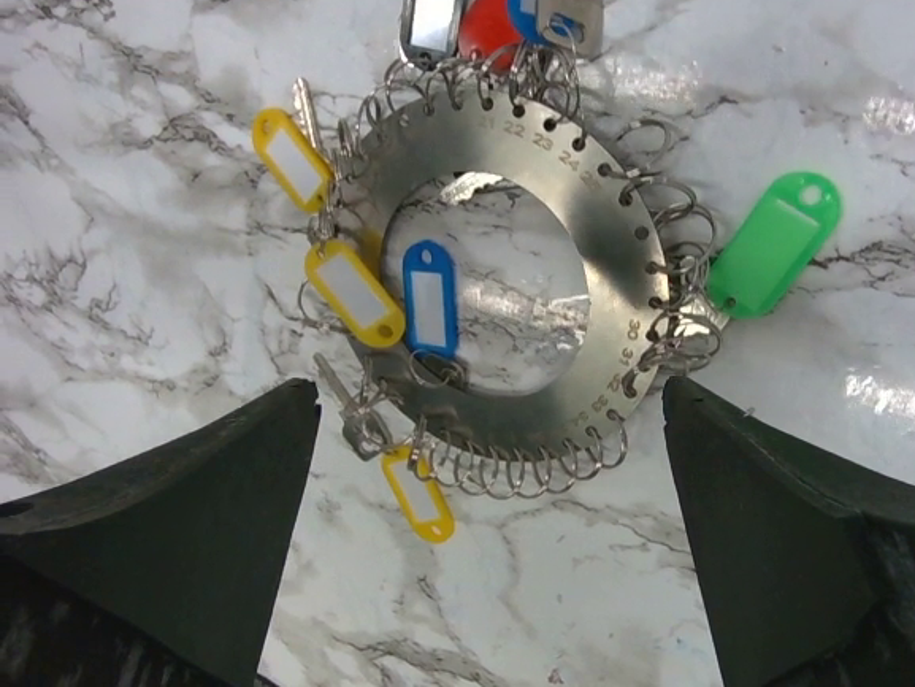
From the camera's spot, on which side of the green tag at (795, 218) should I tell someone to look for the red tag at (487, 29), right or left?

left

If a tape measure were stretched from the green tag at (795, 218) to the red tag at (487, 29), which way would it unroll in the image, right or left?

left

